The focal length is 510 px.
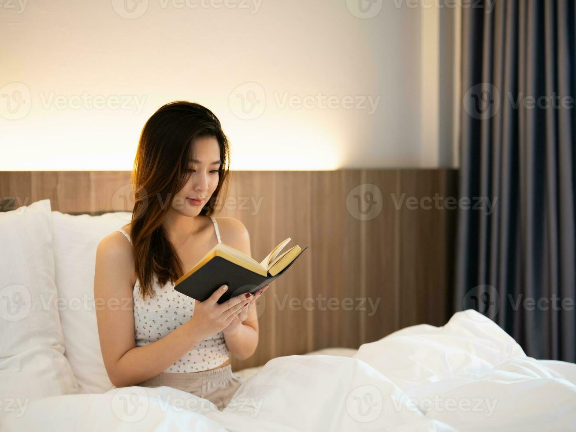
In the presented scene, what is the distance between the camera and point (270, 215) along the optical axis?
7.32 feet

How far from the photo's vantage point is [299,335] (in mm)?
2314

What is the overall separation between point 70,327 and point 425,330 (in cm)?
120

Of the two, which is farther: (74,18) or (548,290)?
(548,290)

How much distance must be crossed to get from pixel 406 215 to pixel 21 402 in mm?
1851

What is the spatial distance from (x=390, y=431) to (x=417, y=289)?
1.62 metres

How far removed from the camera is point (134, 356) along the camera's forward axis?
1341 mm

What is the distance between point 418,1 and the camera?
2765mm

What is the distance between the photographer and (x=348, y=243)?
2432mm

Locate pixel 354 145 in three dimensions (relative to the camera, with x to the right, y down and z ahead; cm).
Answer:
(34, -36, 261)

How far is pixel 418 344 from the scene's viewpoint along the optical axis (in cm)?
159

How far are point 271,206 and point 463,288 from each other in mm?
1095

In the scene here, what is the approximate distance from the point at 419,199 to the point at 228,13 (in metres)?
1.28

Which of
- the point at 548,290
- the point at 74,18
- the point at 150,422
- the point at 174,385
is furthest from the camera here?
the point at 548,290

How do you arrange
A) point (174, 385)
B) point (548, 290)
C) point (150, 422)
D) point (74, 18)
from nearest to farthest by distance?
point (150, 422) < point (174, 385) < point (74, 18) < point (548, 290)

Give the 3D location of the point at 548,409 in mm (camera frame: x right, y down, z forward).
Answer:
(534, 398, 1061)

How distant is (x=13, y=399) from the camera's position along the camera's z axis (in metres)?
1.36

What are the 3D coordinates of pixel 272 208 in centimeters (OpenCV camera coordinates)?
(-7, -3, 223)

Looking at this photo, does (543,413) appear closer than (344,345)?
Yes

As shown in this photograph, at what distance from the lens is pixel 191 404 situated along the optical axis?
1.25 meters

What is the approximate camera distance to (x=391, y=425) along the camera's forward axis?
3.58 ft

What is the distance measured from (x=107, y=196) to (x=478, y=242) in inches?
70.9
